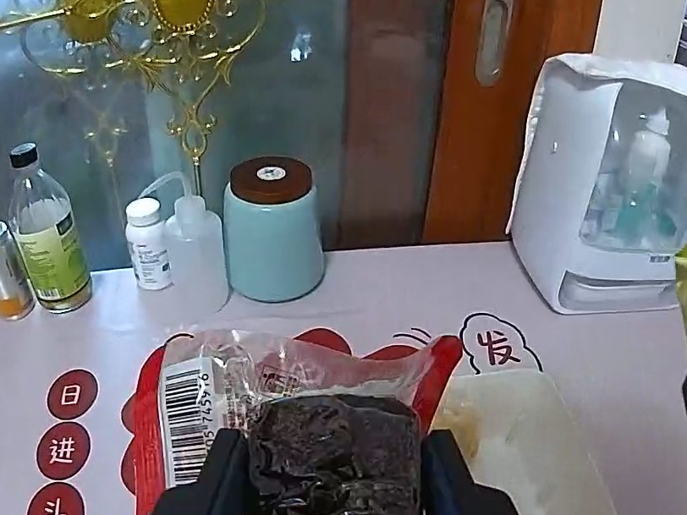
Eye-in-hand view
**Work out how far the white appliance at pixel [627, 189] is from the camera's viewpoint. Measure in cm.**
47.9 cm

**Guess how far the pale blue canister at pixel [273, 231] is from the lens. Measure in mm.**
519 mm

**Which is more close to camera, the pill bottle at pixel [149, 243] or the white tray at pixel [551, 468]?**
The white tray

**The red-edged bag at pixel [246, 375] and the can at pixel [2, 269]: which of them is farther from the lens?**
The can

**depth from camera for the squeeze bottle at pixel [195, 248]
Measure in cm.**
51.5 cm

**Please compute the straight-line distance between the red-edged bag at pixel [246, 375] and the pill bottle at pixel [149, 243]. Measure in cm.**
45.4 cm

